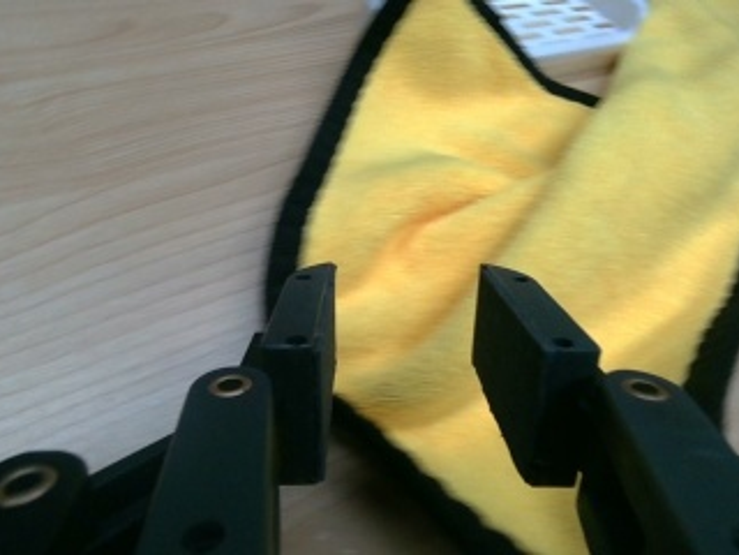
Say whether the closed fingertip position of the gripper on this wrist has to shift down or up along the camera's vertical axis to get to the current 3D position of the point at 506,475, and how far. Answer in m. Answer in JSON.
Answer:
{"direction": "down", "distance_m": 0.042}

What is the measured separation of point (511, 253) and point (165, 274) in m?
0.11

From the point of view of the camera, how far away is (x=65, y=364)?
0.13 meters

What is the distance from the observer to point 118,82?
19.3 centimetres

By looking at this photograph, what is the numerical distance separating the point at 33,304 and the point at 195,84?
11.0cm

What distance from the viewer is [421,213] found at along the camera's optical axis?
0.18 m

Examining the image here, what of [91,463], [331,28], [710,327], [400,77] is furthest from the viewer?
[331,28]

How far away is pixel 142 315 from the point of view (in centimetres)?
14.0

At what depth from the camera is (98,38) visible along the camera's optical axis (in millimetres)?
206

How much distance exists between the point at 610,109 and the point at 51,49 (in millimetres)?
230

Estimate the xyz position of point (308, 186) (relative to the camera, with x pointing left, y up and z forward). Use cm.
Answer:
(2.2, 3.2, 17.8)

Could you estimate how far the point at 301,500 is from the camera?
0.12 meters

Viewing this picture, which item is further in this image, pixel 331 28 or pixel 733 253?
pixel 331 28

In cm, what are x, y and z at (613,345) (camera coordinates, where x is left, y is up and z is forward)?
(-7.9, -2.2, 16.4)

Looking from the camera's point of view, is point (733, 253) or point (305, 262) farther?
point (733, 253)

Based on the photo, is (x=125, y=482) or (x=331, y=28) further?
(x=331, y=28)

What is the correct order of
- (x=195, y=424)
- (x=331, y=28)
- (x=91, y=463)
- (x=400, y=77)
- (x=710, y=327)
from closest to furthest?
1. (x=195, y=424)
2. (x=91, y=463)
3. (x=710, y=327)
4. (x=400, y=77)
5. (x=331, y=28)

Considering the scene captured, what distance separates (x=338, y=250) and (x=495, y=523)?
0.298 ft

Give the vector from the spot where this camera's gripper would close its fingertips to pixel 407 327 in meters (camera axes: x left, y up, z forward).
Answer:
(-0.005, -0.008, 0.041)

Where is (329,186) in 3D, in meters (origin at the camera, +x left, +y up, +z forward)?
(0.015, 0.033, 0.180)

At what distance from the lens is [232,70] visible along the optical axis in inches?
8.30

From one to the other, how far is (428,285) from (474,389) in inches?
1.62

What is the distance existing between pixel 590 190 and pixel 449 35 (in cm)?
8.8

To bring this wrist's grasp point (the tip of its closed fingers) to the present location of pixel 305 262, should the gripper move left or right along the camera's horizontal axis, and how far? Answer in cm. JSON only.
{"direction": "left", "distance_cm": 2.7}

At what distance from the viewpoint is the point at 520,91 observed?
0.774 ft

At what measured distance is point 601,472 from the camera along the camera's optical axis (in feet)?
0.23

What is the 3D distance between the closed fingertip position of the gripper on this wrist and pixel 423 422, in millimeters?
41
